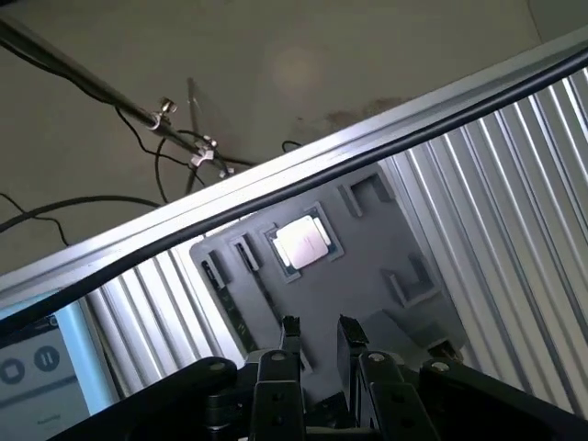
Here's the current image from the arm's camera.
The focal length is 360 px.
the holder @ (367,277)–the chip @ (302,243) distance (centimeters):
8
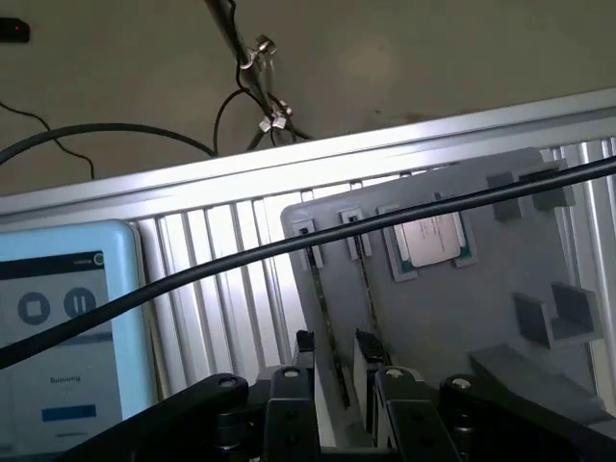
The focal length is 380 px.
the spot at (63,383)–the spot at (42,37) distance (centimeters):
125
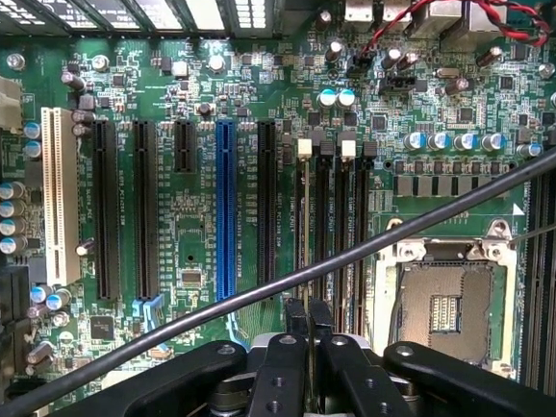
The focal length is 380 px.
the motherboard @ (191,251)–the spot at (48,313) distance (centimeters):
8
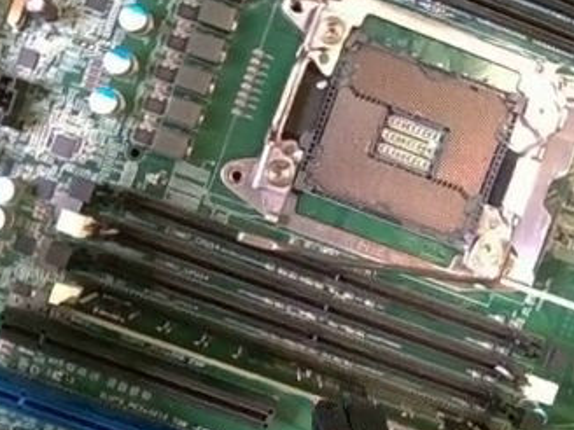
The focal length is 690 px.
the spot at (424,395)–the open processor socket @ (412,140) distance (centimeters):
8
